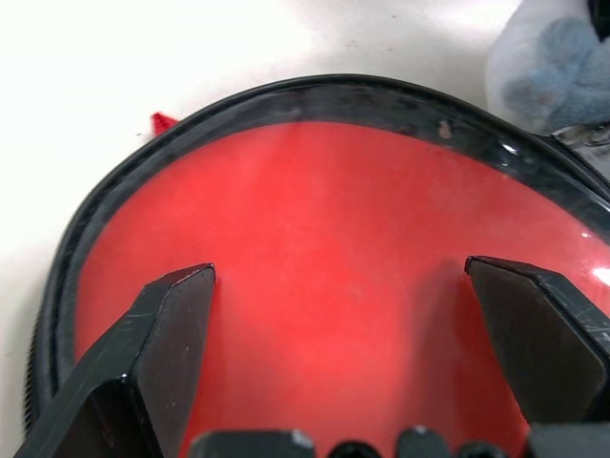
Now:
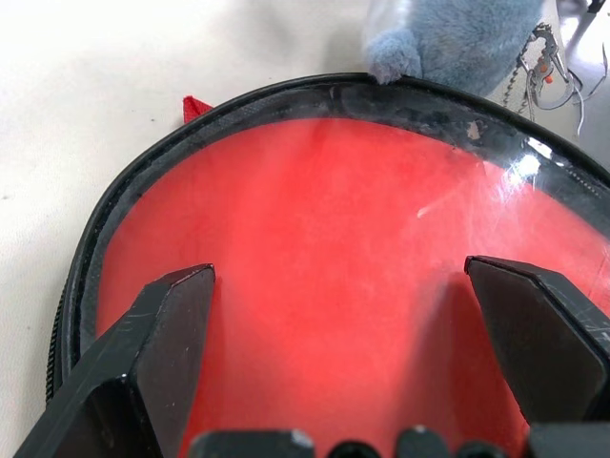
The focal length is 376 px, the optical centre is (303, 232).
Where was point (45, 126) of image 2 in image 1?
[6, 154]
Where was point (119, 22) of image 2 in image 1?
[80, 42]
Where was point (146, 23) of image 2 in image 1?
[107, 42]
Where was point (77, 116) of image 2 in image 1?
[40, 142]
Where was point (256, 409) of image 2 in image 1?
moved
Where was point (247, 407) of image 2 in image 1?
moved
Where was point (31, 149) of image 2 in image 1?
out of view
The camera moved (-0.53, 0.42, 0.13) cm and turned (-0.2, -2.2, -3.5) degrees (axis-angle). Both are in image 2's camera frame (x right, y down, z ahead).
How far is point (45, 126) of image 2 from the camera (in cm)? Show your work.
Same point in image 1: (6, 154)
Lens distortion: small
With the camera's turn undone = (6, 154) rotated by (0.2, 2.2, 3.5) degrees = (34, 138)
Shift in y = 138 − 126 = 12 px
Pixels from centre = 138 − 232 = -94 px
Depth = (focal length × move down − pixels from centre × move ahead) ÷ shift = (376 × 0.42 − (-94) × 0.13) ÷ 12 = (157.92 − (-12.22)) ÷ 12 = 170.14 ÷ 12 = 14.2 cm
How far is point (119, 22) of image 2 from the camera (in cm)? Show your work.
Same point in image 1: (80, 42)
Lens distortion: small
With the camera's turn undone = (80, 42) rotated by (0.2, 2.2, 3.5) degrees = (110, 32)
Shift in y = 32 − 22 = 10 px
Pixels from centre = 32 − 232 = -200 px
Depth = (focal length × move down − pixels from centre × move ahead) ÷ shift = (376 × 0.42 − (-200) × 0.13) ÷ 10 = (157.92 − (-26)) ÷ 10 = 183.92 ÷ 10 = 18.4 cm
